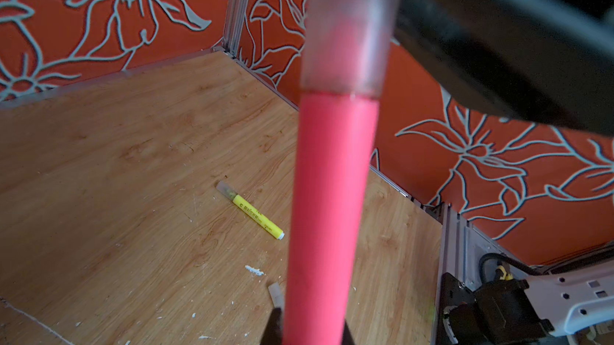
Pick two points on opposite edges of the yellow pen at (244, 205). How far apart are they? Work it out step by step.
True size ≈ 13.7 cm
Opposite edges: (217, 183), (282, 237)
Apparent size = √((282 - 217)² + (237 - 183)²) = 85 px
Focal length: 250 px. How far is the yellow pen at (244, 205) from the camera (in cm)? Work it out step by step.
Depth = focal length · true size / apparent size = 250 · 13.7 / 85 = 40.3 cm
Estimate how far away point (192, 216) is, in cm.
37.0
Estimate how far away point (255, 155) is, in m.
0.49
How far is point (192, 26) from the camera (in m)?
0.59
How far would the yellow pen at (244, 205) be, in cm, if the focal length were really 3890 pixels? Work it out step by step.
Depth = focal length · true size / apparent size = 3890 · 13.7 / 85 = 627.0 cm
